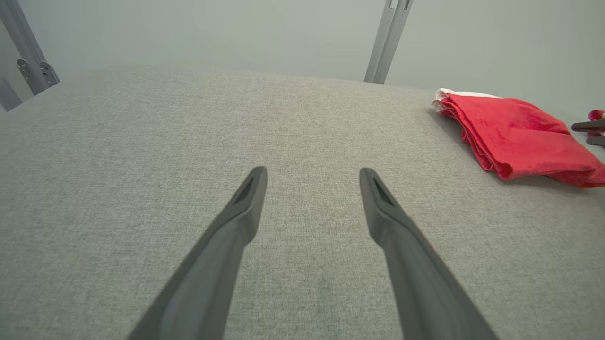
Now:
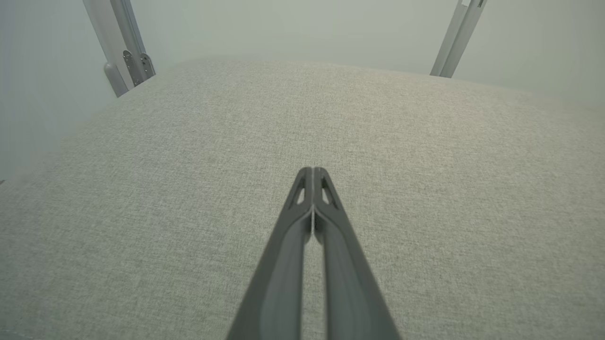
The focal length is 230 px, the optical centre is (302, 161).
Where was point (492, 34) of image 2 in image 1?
[417, 38]
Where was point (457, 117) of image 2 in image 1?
[378, 132]
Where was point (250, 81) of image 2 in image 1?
[147, 99]
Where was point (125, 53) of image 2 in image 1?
[21, 62]
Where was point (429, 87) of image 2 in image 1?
[354, 98]
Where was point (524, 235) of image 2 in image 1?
hidden
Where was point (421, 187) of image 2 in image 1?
[333, 227]
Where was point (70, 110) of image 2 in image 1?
out of view
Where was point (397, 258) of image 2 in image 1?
[297, 334]
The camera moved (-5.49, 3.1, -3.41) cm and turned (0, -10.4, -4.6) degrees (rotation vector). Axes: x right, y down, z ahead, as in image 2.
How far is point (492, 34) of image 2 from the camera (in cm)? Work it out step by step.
Same point in image 1: (417, 38)
Lens distortion: too large to triangulate
Depth by eye ≈ 62.2 cm
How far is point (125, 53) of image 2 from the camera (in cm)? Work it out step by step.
Same point in image 1: (21, 62)
Lens distortion: too large to triangulate
Depth by eye ≈ 76.2 cm
